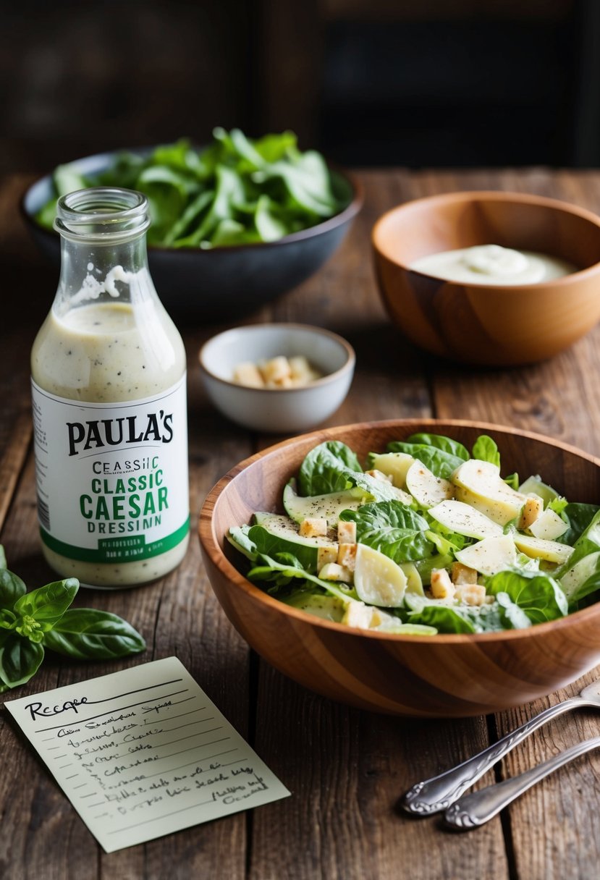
Question: Can you tell whether the glass bottle at (x=108, y=402) is broader than 12 cm? Return a boolean.
Answer: False

Question: Can you tell whether the white bottle label is broader than 20 cm? Return a boolean.
Answer: False

Question: Estimate the physical length of the glass bottle at (x=108, y=402) from the picture.
Answer: Approximately 19.6 cm.

Question: distance between the fork handle at (x=476, y=766) and the glass bottle at (x=108, y=402)?
Answer: About 24.6 cm.

Question: If I'm looking through this camera, how far away is the glass bottle at (x=108, y=402)?
Answer: Approximately 79.1 cm.

Question: Which would the camera see as farther away: the dark ceramic bowl at (x=219, y=267) or the white bottle label?
Answer: The dark ceramic bowl, I'd say.

